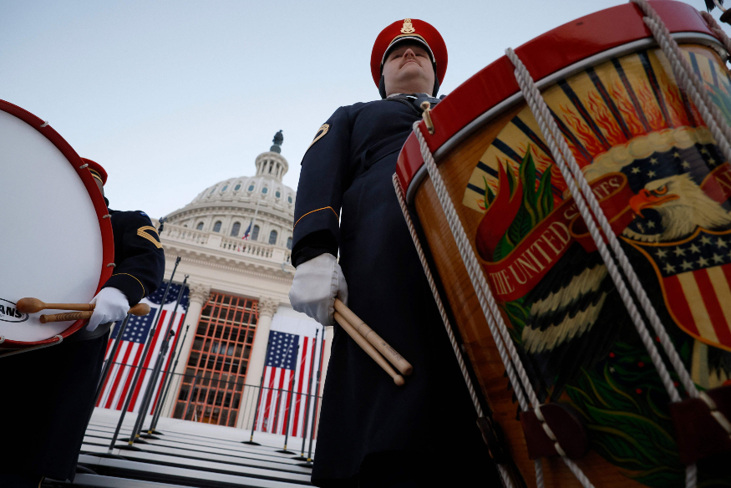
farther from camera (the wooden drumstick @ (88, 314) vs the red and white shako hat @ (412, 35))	the red and white shako hat
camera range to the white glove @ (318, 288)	44 inches
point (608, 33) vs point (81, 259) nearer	point (608, 33)
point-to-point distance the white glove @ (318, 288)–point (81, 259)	31 inches
